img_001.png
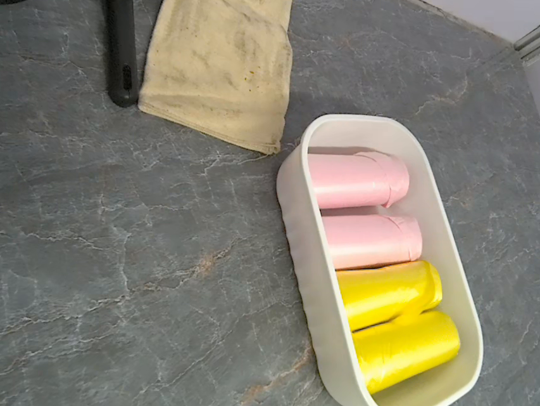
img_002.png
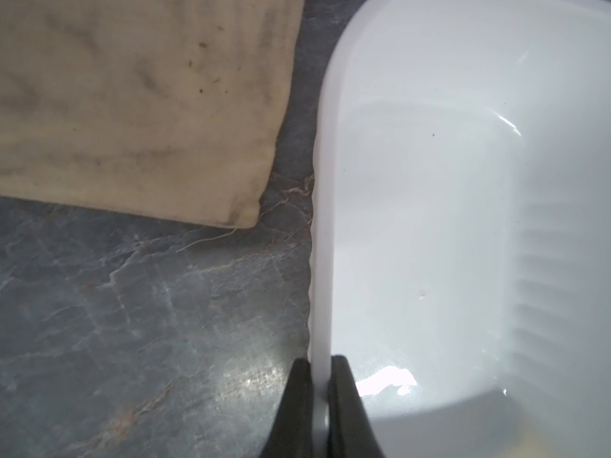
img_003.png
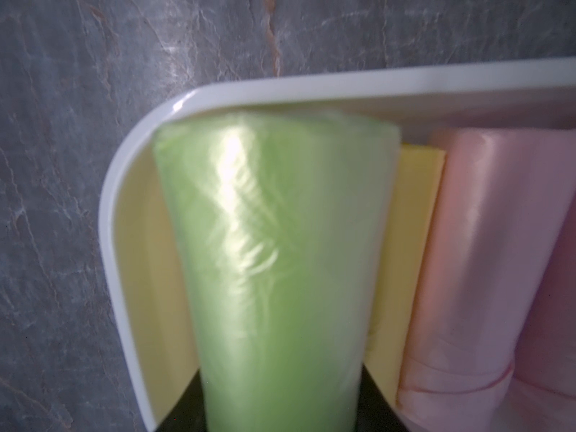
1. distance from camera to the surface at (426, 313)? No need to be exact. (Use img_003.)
4 in
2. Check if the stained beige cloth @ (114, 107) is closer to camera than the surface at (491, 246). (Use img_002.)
yes
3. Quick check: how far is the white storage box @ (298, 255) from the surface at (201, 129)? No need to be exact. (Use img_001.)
5 in
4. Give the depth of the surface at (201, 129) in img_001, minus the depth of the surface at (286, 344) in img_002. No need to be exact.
9 in
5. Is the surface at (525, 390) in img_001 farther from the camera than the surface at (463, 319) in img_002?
yes
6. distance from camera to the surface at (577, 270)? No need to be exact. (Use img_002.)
5 in
